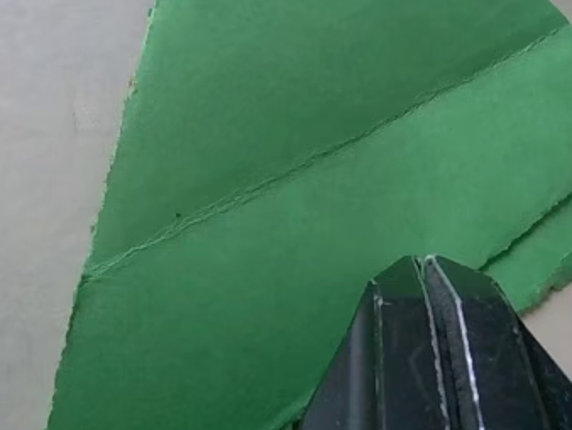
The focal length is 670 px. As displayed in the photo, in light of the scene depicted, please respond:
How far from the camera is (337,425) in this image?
0.06 m

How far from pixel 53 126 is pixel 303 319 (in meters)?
0.06

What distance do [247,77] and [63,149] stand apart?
33 mm

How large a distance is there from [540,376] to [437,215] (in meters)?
0.05

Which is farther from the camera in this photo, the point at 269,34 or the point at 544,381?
the point at 269,34

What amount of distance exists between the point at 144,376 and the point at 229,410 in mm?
12

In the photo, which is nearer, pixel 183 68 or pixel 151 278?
pixel 151 278

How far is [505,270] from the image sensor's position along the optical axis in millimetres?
104

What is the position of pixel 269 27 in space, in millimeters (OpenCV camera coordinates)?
(-3, -35, 128)

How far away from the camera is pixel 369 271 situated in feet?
0.33

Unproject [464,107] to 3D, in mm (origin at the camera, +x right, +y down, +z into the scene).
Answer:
(33, -20, 121)

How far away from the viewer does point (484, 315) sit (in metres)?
0.07

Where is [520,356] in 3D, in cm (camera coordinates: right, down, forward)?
(2.4, 1.4, 6.5)

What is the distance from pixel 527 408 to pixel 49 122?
9.2cm

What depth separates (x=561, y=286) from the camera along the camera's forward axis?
10.5 cm

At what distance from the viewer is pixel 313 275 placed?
0.10 meters

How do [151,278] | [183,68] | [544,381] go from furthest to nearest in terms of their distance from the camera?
[183,68]
[151,278]
[544,381]

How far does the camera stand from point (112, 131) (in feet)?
0.39

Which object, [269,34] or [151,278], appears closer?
[151,278]

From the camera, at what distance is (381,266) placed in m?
0.10

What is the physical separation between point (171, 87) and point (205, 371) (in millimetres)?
53

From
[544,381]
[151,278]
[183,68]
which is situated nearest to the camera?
[544,381]

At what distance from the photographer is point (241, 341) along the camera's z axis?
92 mm
